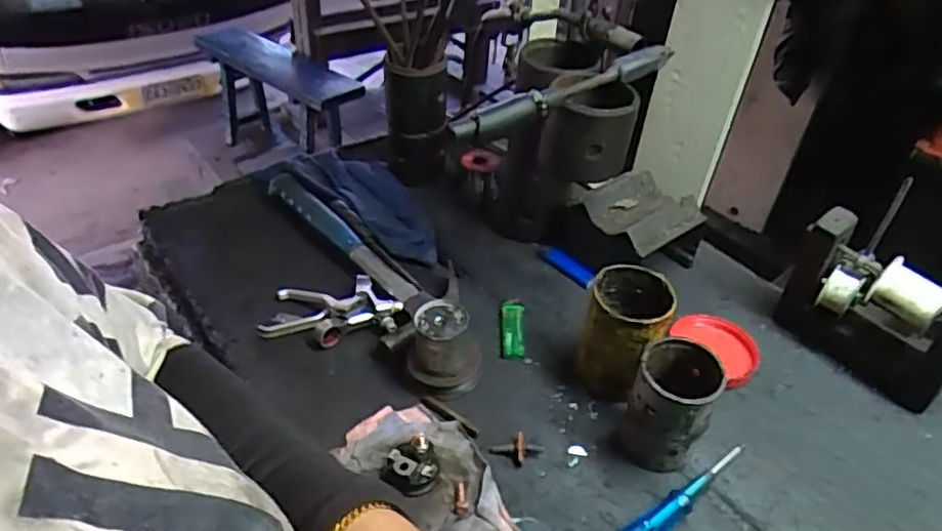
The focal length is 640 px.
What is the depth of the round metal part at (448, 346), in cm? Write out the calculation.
Endpoints: (443, 299), (443, 394)
True span ≈ 9.3 cm
Span in pixels = 394 - 299 = 95 px
Distance from the camera = focal length × true span / span in pixels = 640 × 9.3 / 95 = 62.7 cm
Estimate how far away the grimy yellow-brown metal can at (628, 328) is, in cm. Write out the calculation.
Endpoints: (651, 269), (590, 391)
True span ≈ 13.1 cm
Span in pixels = √((651 - 590)² + (391 - 269)²) = 136 px
Distance from the camera = focal length × true span / span in pixels = 640 × 13.1 / 136 = 61.6 cm
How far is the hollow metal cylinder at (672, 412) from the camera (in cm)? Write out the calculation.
Endpoints: (692, 341), (648, 470)
True span ≈ 11.9 cm
Span in pixels = √((692 - 648)² + (470 - 341)²) = 136 px
Distance from the camera = focal length × true span / span in pixels = 640 × 11.9 / 136 = 56.0 cm
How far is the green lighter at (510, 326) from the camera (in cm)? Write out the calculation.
Endpoints: (512, 301), (512, 359)
True span ≈ 6.3 cm
Span in pixels = 359 - 301 = 58 px
Distance from the camera = focal length × true span / span in pixels = 640 × 6.3 / 58 = 69.5 cm
